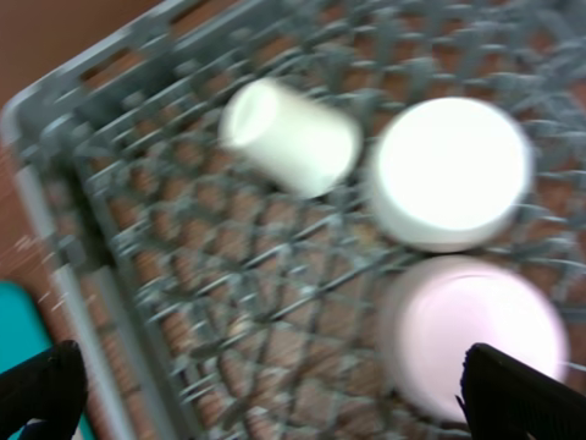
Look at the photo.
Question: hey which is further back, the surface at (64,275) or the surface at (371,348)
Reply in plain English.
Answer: The surface at (371,348), by depth.

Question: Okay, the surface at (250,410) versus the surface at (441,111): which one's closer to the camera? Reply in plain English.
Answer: The surface at (441,111) is closer to the camera.

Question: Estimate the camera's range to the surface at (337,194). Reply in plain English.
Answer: It's 36.3 centimetres away.

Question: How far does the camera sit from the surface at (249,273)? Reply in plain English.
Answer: Approximately 36.5 centimetres.

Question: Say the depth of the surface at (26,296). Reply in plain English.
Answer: The surface at (26,296) sits about 39.5 centimetres away.

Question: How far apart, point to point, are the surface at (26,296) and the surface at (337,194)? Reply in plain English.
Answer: I get 33.5 centimetres.

